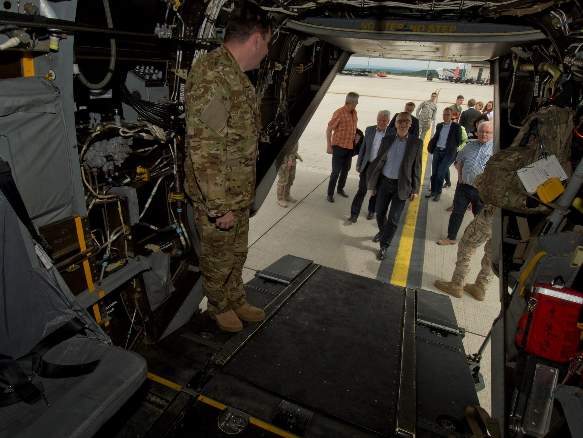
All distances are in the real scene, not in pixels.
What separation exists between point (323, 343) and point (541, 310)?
51.5 inches

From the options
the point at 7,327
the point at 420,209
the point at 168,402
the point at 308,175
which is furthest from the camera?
the point at 308,175

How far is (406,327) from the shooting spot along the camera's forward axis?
2.79 m

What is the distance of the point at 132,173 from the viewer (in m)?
2.34

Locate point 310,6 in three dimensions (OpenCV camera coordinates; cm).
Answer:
(16, -179, 298)

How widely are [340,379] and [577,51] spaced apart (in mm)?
2541

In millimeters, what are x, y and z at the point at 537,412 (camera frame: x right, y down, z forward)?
(1303, 1022, 1892)

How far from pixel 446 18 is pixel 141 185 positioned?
2786mm

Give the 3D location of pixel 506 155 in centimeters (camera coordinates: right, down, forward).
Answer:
(158, -46, 262)

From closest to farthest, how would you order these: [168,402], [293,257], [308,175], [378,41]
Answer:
1. [168,402]
2. [378,41]
3. [293,257]
4. [308,175]

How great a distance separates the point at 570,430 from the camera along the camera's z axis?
1445 mm

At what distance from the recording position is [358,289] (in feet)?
10.8

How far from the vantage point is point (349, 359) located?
2323mm

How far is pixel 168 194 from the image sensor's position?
108 inches

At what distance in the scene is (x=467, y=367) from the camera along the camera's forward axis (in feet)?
8.00

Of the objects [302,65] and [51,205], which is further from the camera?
[302,65]

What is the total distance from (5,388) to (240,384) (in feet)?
3.58

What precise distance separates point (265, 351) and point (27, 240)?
1485mm

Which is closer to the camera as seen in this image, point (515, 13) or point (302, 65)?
point (515, 13)

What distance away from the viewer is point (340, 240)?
542cm

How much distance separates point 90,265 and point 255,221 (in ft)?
12.8

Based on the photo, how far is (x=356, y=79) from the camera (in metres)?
31.5

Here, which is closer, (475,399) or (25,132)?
(25,132)
